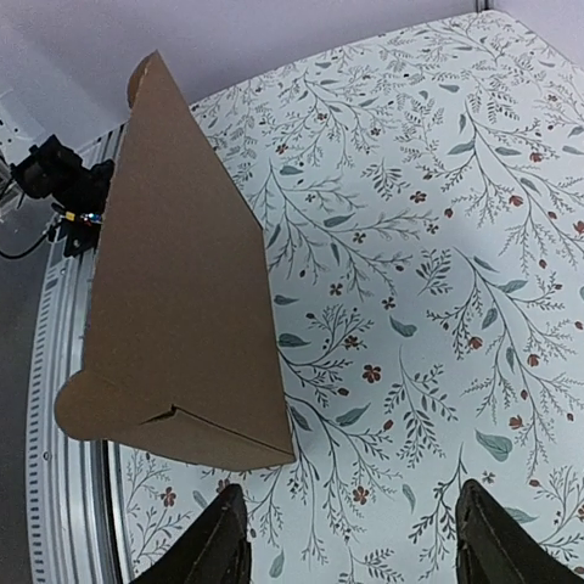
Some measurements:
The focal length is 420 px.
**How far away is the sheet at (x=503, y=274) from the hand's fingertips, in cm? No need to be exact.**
Approx. 32 centimetres

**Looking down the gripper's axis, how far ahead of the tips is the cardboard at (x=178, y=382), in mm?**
Approx. 92 millimetres

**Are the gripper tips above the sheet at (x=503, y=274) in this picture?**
No

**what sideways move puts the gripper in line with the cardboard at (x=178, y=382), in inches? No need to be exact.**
Left: 3 inches

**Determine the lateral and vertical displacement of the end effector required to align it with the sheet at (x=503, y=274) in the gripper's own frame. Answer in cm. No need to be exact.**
Right: 15 centimetres and down: 5 centimetres

